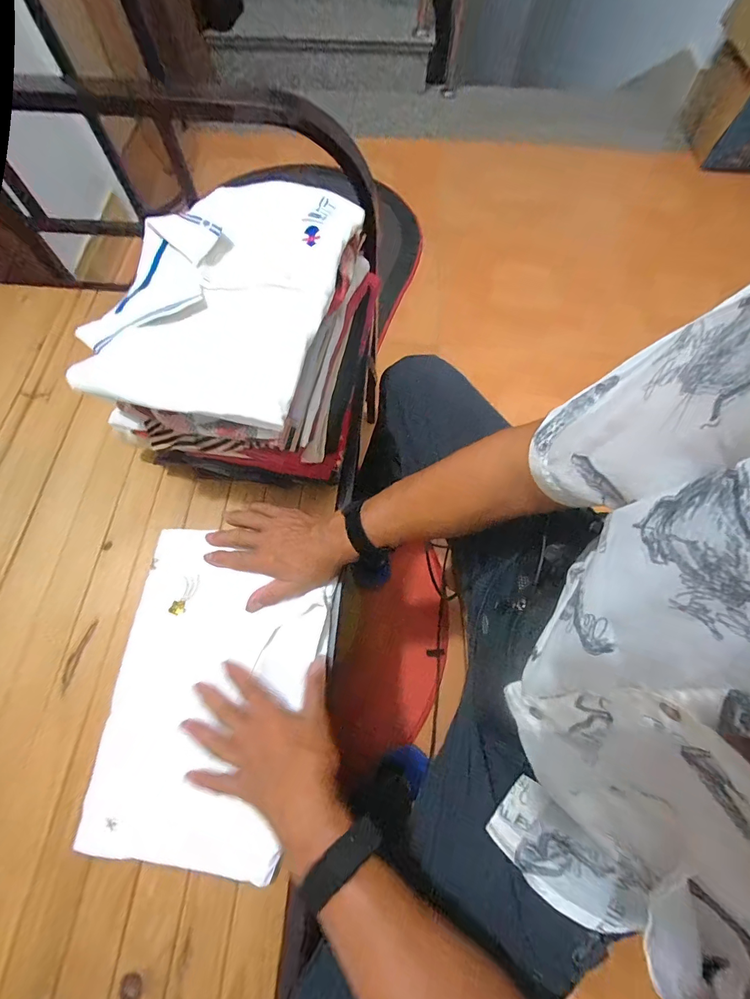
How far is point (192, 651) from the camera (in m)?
0.423
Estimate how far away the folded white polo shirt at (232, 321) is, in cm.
40.7
